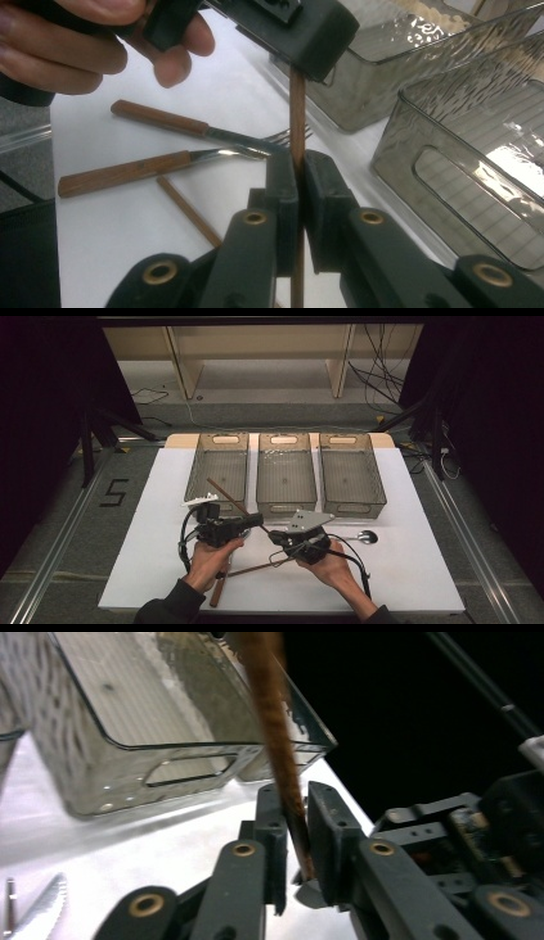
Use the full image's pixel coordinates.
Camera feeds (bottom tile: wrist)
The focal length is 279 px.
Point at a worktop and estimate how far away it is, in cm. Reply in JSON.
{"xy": [159, 844], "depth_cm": 21.2}
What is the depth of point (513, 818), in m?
0.143
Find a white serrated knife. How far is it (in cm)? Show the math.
Position in the image: (39, 907)
Endpoints: (32, 905), (55, 923)
Span in pixels = √((55 - 32)² + (923 - 905)²) = 29 px
Physical span ≈ 1.5 cm
Depth = focal length · physical span / span in pixels = 279 · 1.5 / 29 = 14.4 cm
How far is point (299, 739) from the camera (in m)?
0.441
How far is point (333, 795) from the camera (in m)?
0.093
